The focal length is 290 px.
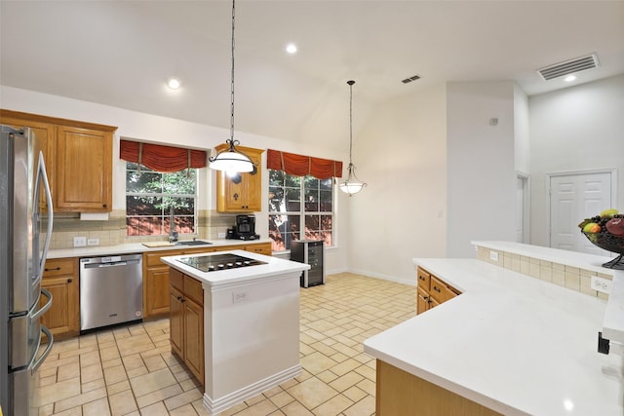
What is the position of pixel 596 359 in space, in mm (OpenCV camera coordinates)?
(962, 512, 994)

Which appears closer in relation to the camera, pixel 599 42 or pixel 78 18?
pixel 78 18

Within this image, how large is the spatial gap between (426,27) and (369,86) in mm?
1691

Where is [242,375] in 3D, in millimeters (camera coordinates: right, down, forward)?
(-508, 1222, 2139)

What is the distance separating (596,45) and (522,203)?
103 inches

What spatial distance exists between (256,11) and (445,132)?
349 cm

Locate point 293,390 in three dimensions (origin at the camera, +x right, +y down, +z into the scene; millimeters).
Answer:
(-140, 1411, 2271)

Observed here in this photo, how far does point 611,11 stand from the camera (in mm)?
3186

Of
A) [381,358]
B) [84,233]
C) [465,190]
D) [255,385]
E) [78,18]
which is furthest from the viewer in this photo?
[465,190]

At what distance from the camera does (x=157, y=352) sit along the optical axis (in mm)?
2898

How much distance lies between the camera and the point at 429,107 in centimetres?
519

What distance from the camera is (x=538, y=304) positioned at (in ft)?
5.15

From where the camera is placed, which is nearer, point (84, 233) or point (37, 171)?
point (37, 171)

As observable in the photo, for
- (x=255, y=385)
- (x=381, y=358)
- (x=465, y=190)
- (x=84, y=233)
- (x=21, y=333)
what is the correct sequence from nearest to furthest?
(x=381, y=358)
(x=21, y=333)
(x=255, y=385)
(x=84, y=233)
(x=465, y=190)

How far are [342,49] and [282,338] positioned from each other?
357 cm

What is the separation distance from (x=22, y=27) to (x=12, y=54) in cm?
36

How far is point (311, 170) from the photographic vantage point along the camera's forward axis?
607cm

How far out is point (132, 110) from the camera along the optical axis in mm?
4059

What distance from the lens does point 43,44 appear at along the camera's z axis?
3129 mm

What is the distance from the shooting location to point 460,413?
0.90m

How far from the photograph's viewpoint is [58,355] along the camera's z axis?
2.83m

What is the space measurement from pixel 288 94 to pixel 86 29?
2.66 metres

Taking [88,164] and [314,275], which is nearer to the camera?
[88,164]
